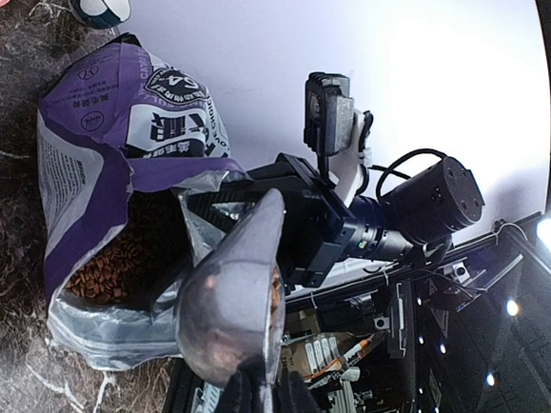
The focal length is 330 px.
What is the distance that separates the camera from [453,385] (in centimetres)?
406.1

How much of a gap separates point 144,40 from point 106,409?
655 mm

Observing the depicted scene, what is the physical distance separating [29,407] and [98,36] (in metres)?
0.506

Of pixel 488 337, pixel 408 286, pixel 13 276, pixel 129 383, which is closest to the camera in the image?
pixel 13 276

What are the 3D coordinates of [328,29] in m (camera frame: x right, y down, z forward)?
(0.111, -0.357, 0.592)

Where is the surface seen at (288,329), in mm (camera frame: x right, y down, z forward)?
(40, 347, 878)

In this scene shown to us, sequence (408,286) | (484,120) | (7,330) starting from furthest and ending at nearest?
(408,286) > (484,120) > (7,330)

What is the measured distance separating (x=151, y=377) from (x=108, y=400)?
0.085m

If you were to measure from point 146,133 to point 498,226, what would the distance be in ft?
2.995

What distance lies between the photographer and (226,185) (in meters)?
0.220

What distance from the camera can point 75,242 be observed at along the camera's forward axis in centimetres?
15.8

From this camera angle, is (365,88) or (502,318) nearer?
(365,88)

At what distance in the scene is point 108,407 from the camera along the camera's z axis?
0.240 m

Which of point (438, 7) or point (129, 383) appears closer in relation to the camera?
point (129, 383)

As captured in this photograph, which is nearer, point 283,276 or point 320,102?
point 320,102

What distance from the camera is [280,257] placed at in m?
0.242

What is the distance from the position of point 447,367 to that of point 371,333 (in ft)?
15.667

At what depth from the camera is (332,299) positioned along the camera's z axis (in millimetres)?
841

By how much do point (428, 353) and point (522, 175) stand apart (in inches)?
203.44

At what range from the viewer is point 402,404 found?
4328 mm

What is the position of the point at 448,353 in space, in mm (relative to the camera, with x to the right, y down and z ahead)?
(2728, 2263, 4258)

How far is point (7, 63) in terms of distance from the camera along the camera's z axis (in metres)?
0.224

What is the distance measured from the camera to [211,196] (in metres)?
0.219
